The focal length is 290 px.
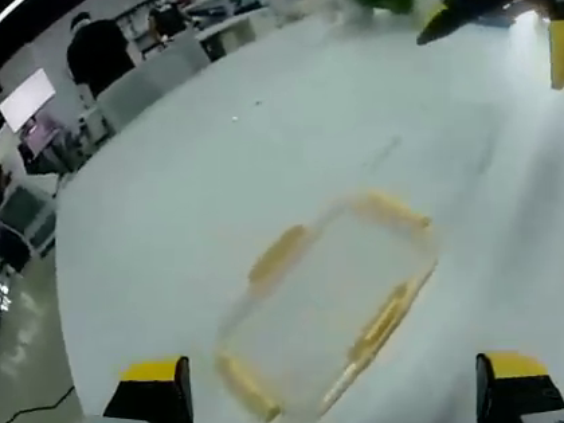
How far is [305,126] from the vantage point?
384 millimetres

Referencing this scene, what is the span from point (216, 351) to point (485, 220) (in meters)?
0.252

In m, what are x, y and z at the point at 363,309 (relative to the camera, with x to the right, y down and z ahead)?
(0.057, 0.071, 0.192)

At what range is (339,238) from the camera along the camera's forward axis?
0.242m

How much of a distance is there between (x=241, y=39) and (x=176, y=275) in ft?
11.467

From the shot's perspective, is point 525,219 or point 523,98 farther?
point 523,98

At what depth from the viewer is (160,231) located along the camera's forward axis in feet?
1.148

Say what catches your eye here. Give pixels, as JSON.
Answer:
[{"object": "clear plastic food container", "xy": [333, 302]}]

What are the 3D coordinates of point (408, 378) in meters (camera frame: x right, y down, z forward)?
(0.078, 0.108, 0.148)

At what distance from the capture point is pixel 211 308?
0.798ft

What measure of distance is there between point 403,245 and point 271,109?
34.0 centimetres

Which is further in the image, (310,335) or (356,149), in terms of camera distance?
(356,149)

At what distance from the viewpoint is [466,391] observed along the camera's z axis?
12.5cm

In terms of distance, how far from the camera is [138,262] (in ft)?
1.076

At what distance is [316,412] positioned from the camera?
155mm

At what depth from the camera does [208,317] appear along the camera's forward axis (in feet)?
0.779

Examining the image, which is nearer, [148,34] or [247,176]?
[247,176]

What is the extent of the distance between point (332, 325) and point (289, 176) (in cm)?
18.0
